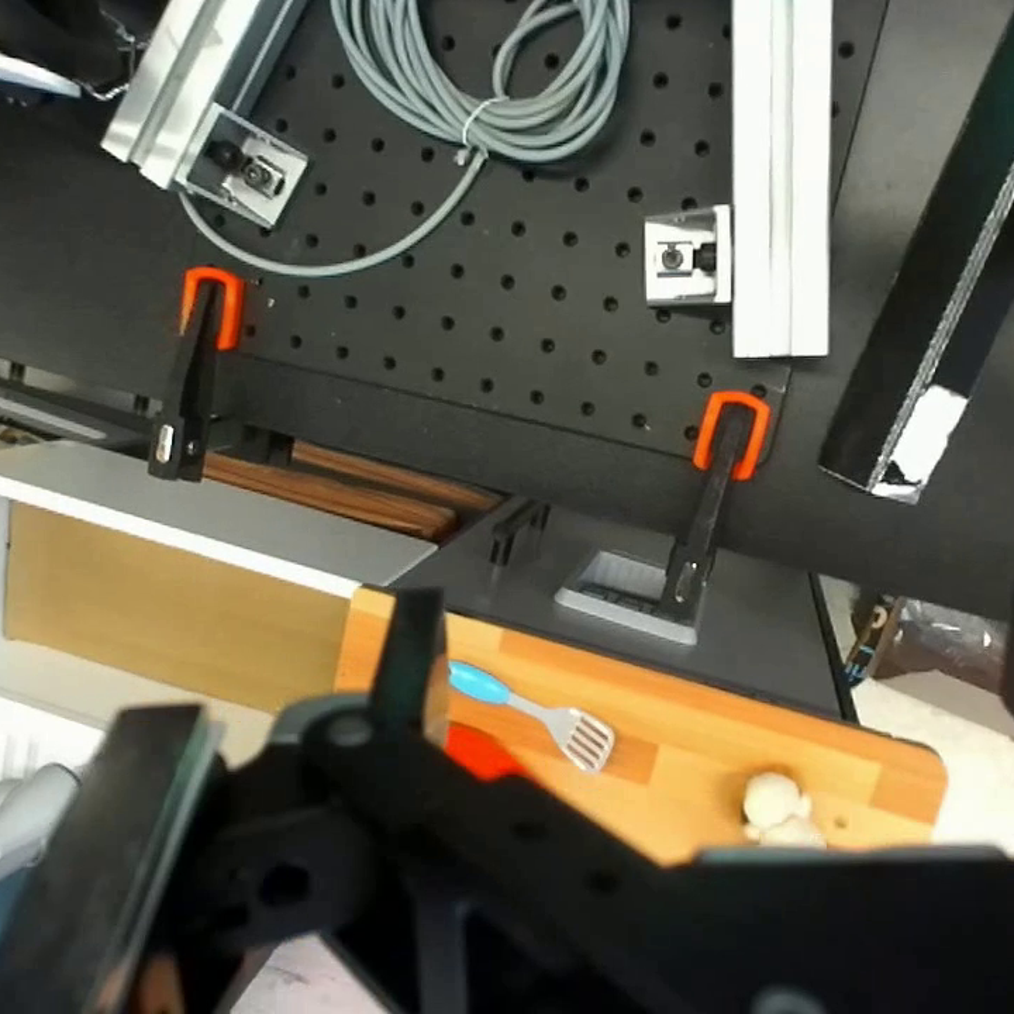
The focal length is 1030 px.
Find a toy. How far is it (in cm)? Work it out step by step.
Position in the image: (776, 802)
Opposite edges: (742, 807), (811, 811)
Apparent span = sqrt((811 - 742)^2 + (811 - 807)^2) = 69 px
True span ≈ 4.2 cm
Distance from the camera = focal length * true span / apparent span = 1030 * 4.2 / 69 = 62.7 cm
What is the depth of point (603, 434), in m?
0.505
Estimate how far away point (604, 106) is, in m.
0.460
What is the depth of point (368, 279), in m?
0.522
